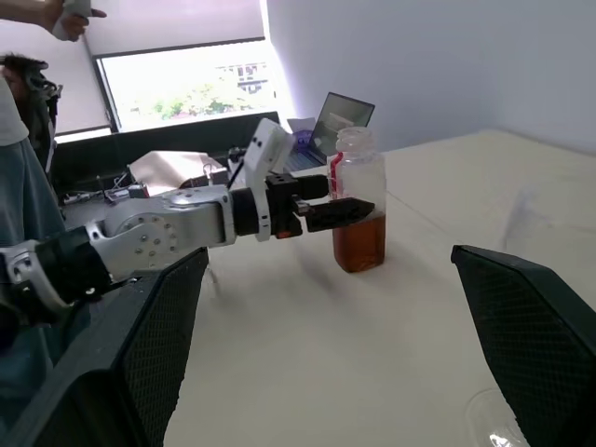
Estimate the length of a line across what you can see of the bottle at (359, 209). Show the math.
True span ≈ 15.9 cm
Edges: (353, 127), (364, 270)
Span in pixels = √((364 - 353)² + (270 - 127)²) = 143 px
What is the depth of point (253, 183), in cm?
33.6
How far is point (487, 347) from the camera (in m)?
0.086
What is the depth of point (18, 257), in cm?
29.2
